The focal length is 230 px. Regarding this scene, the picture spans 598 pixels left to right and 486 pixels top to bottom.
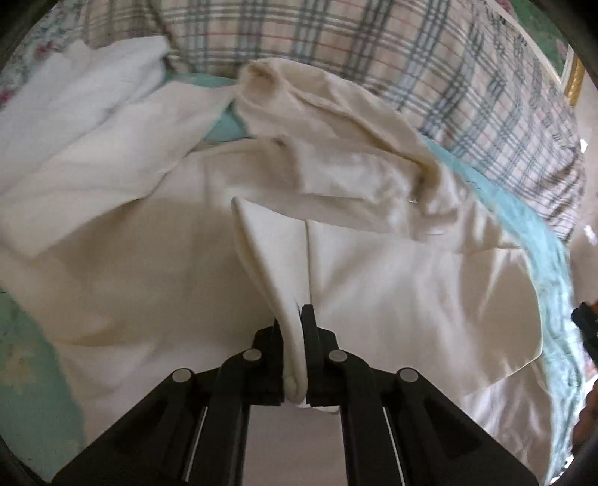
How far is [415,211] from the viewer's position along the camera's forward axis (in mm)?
230

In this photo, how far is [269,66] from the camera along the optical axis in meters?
0.221

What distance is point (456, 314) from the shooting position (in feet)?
0.630

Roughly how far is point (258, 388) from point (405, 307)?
150 mm

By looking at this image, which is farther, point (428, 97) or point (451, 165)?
point (451, 165)

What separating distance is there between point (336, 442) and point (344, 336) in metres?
0.073

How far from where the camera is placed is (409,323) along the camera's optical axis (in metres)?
0.169

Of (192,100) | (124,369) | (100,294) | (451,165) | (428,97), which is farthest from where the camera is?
(451,165)

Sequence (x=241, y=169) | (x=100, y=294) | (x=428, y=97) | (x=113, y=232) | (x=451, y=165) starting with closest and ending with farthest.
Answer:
(x=100, y=294), (x=113, y=232), (x=241, y=169), (x=428, y=97), (x=451, y=165)

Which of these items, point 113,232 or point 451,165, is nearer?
point 113,232

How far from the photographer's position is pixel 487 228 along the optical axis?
249 mm

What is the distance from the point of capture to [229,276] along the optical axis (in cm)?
14.4

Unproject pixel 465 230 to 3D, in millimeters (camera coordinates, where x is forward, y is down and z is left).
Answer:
(238, -27, -220)

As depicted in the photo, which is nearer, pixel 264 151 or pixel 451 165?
pixel 264 151

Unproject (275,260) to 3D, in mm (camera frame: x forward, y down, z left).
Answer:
(126, 5, 11)

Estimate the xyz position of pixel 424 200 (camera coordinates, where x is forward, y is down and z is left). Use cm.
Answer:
(22.1, -5.6, -14.2)

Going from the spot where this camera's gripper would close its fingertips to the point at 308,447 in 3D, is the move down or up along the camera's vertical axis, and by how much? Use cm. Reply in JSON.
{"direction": "down", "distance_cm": 7.7}

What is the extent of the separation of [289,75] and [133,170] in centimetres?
22.2

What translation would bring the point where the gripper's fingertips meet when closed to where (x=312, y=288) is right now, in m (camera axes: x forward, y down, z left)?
(0.017, -0.011, -0.012)

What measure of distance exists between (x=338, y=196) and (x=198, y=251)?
118mm

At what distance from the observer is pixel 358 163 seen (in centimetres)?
18.0

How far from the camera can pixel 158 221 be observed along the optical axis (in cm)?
14.8

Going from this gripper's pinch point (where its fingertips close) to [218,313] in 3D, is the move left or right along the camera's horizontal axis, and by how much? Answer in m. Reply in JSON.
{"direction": "left", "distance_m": 0.045}

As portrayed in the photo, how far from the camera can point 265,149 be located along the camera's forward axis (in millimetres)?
183

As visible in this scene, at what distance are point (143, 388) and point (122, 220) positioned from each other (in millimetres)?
123

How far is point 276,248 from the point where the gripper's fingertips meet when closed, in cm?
3.8
